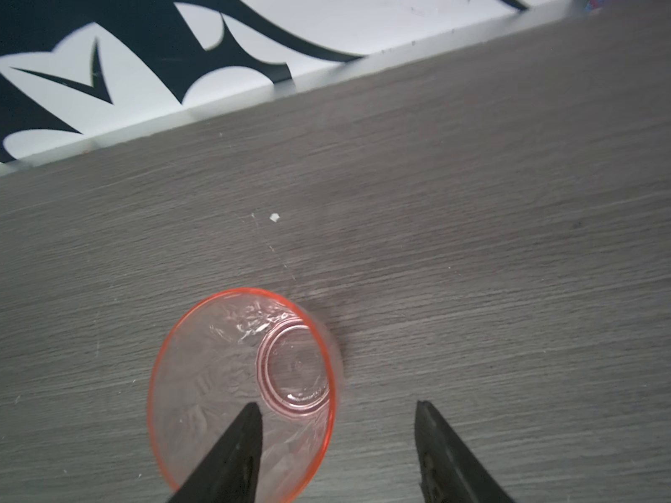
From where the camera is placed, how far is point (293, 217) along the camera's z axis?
0.761 feet

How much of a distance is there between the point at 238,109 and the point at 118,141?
140 mm

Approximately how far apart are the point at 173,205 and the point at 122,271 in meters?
0.07

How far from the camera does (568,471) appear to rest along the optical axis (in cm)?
16.2

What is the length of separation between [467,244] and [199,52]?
0.28 metres

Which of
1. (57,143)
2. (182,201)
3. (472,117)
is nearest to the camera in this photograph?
(472,117)

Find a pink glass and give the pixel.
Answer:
(243, 384)

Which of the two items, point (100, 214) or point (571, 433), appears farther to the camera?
point (100, 214)

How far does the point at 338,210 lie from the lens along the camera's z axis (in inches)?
8.91

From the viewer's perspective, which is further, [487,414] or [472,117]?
[472,117]

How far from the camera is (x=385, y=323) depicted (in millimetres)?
199

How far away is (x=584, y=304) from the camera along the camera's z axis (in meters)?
0.18

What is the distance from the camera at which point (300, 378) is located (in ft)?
0.66

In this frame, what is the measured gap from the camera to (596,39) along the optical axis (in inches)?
8.61

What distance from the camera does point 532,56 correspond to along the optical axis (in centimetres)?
22.6

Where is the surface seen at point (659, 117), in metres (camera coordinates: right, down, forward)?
(0.230, -0.089, 0.196)

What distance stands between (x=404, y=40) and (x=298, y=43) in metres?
0.10

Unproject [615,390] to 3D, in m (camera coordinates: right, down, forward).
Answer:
(0.169, 0.079, 0.166)
